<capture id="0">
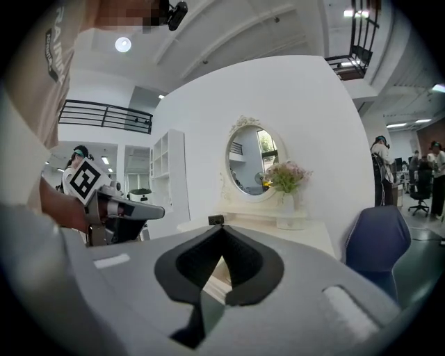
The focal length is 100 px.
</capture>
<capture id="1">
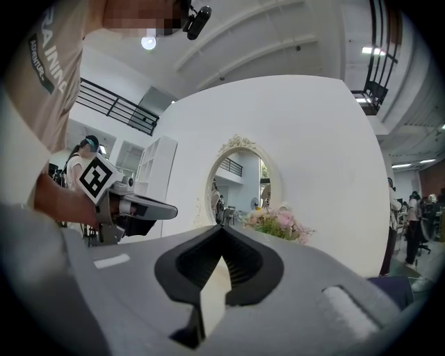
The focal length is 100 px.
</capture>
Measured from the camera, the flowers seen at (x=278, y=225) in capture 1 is 31.9 cm away.
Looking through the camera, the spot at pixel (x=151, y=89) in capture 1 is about 295.8 cm away.
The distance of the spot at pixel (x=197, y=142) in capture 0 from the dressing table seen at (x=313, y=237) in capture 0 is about 133.7 cm.
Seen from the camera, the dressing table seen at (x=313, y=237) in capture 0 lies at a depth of 37.9 cm.
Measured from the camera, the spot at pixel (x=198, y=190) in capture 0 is 122.4 cm away.
